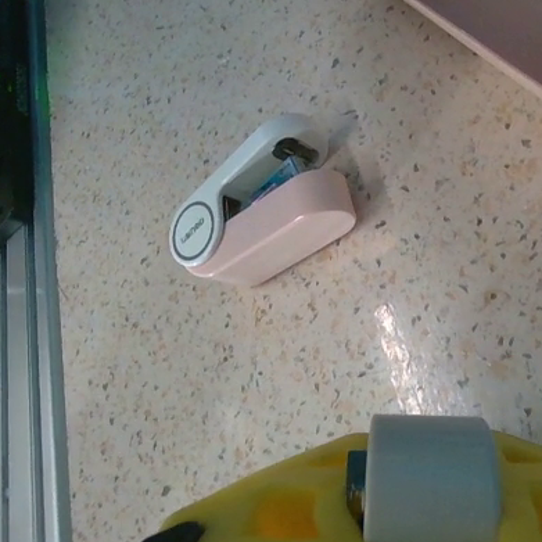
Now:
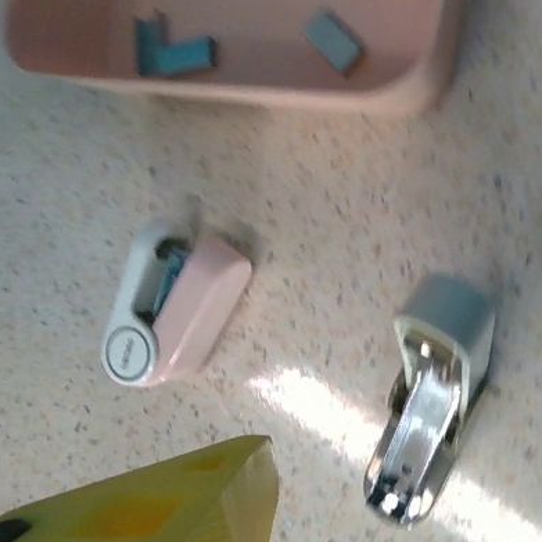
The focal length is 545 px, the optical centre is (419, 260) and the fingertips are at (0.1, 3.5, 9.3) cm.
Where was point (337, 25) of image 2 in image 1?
out of view
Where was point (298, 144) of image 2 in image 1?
[485, 120]
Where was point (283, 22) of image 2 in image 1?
out of view
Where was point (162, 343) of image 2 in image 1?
[224, 243]
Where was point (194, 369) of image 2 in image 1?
[250, 284]
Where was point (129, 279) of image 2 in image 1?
[236, 158]
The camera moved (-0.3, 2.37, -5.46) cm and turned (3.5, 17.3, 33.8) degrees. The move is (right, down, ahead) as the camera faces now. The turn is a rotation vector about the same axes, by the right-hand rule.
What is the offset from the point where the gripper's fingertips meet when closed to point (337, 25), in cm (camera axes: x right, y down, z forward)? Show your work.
Same point in image 1: out of view, so can't triangulate
Estimated depth ≈ 20.9 cm
Right of the camera = (x − centre x) × depth / focal length = (337 − 419) × 20.9 / 545 = -3.1 cm
Down from the camera = (y − centre y) × depth / focal length = (25 − 260) × 20.9 / 545 = -9.0 cm
From the fingertips = (right, down, depth) − fingertips = (-3.1, -9.0, 20.9) − (0.1, 3.5, 9.3) = (-3.2, -12.5, 11.6) cm
Would the fingertips close on that exact spot? no
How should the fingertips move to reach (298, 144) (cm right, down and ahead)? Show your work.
Same point in image 1: (485, 120)
Lens distortion: small
Without the rotation = (485, 120) rotated by (-3.5, -17.3, -33.8) degrees = (247, 185)
Shift in x = 247 − 298 = -51 px
Pixels from centre = 247 − 419 = -172 px
Depth = (focal length × move right − pixels from centre × move ahead) / shift = (545 × (-0.3) − (-172) × (-5.46)) / (-51) = (-163.5 − 939.12) / (-51) = -1102.62 / (-51) = 21.6 cm
Right of the camera = (x − centre x) × depth / focal length = (298 − 419) × 21.6 / 545 = -4.8 cm
Down from the camera = (y − centre y) × depth / focal length = (144 − 260) × 21.6 / 545 = -4.6 cm
From the fingertips = (right, down, depth) − fingertips = (-4.8, -4.6, 21.6) − (0.1, 3.5, 9.3) = (-4.9, -8.1, 12.3) cm
Would the fingertips close on that exact spot? no
